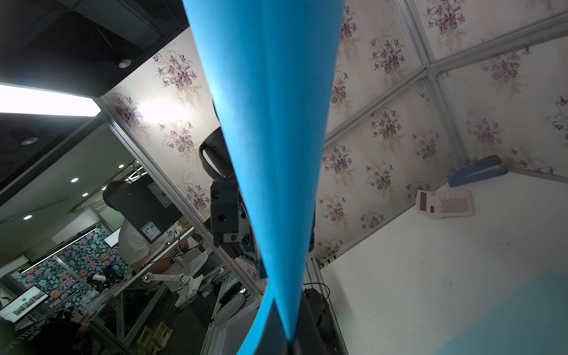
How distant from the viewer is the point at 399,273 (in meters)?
0.594

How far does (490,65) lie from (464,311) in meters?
0.630

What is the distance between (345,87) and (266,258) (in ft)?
2.609

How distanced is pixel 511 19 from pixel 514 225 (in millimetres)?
477

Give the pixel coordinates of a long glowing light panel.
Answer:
[45,99]

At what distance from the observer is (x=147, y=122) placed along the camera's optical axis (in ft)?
2.313

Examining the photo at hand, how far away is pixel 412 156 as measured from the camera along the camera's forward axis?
82.8 centimetres

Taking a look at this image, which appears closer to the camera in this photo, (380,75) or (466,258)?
(466,258)

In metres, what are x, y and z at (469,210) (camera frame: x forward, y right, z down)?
(0.612, 0.565, 0.098)

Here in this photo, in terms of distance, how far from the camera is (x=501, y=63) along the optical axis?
0.552 meters

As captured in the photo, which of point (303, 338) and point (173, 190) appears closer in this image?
point (303, 338)

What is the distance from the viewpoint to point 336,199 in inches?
33.21

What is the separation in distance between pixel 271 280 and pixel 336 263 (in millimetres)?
788

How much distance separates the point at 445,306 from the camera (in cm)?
46.5

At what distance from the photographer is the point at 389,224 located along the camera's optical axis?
30.32 inches

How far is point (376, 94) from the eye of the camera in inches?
30.02

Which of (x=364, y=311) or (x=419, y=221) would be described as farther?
(x=419, y=221)

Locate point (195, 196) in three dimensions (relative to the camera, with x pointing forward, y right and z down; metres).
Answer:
(0.779, -0.353, 0.075)
